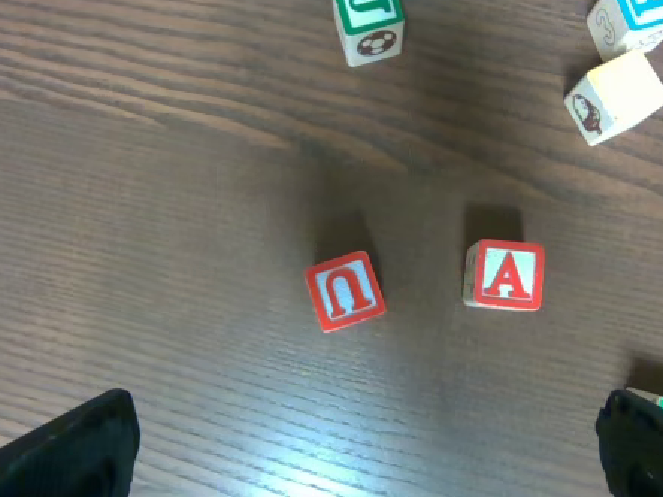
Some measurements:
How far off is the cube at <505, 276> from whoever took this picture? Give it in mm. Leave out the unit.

213

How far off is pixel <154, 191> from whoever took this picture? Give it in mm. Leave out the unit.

264

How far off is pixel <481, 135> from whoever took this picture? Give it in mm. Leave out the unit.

253

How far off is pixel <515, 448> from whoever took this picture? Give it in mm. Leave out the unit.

231

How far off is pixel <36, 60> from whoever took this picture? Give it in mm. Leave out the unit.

281

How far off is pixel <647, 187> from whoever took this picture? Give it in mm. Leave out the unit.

242

